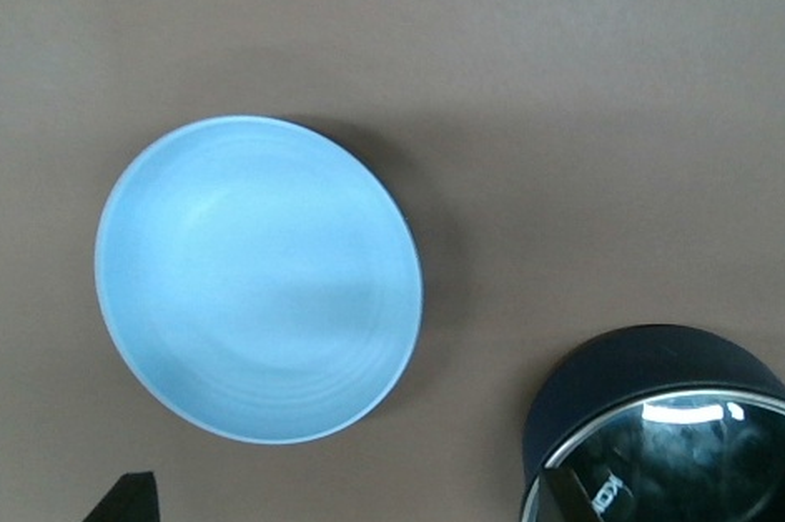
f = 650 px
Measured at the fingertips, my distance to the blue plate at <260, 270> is 25.0 centimeters.
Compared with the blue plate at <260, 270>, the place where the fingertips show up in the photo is lower.
